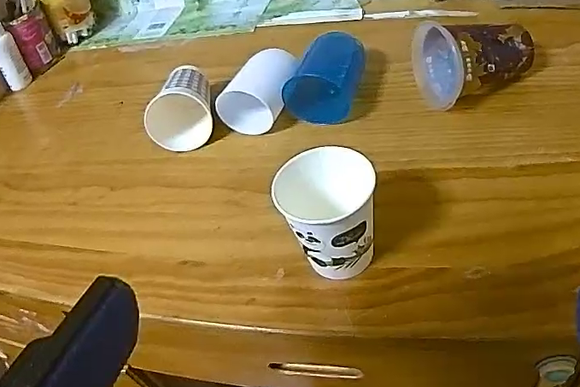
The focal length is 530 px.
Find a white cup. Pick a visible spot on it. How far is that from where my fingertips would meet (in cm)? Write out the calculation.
Where the fingertips would meet: pixel (363, 271), depth ~ 12.9 cm
White cup: pixel (325, 188), depth ~ 37.5 cm
Forward = object depth - fingertip depth = 37.5 - 12.9 = 24.6 cm
Right of the fingertips ~ -2.6 cm
Down from the fingertips ~ 0.8 cm
Distance = sqrt(forward**2 + right**2 + down**2) = sqrt(24.6**2 + (-2.6)**2 + 0.8**2) = 24.7 cm
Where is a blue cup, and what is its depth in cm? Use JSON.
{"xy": [319, 91], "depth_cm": 52.3}
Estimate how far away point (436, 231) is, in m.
0.418
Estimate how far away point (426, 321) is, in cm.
35.7
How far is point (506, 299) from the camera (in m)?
0.360
